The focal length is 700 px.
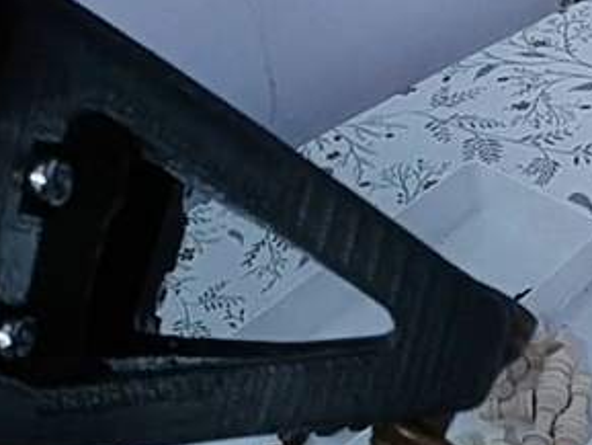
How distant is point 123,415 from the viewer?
0.086m

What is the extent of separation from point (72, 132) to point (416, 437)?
6.0 cm

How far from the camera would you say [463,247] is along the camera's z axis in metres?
0.422

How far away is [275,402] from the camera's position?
90mm

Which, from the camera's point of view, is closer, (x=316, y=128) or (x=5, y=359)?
(x=5, y=359)

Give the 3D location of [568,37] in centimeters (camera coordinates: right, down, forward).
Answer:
(24.5, -17.2, 59.0)

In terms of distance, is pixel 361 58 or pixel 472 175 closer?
pixel 472 175

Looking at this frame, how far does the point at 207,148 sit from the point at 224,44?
0.512 meters

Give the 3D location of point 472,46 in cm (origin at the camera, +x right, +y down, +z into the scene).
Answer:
(18.0, -18.4, 69.4)

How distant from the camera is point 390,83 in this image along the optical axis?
26.38 inches

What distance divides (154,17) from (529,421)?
0.412m

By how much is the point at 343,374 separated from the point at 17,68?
0.057m

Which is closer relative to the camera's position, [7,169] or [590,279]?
[7,169]

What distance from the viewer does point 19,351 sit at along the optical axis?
85 millimetres

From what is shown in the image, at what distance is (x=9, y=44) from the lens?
0.081m

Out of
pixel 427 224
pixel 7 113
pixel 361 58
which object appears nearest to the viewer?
pixel 7 113

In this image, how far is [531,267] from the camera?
1.282 ft

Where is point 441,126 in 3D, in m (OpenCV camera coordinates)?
(0.113, -0.076, 0.535)

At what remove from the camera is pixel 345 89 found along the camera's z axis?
64.9cm

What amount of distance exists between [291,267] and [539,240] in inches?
6.30

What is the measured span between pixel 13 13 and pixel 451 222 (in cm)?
38.0

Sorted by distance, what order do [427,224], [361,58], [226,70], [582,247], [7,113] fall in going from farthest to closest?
[361,58]
[226,70]
[427,224]
[582,247]
[7,113]

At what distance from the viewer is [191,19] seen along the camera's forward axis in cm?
55.4
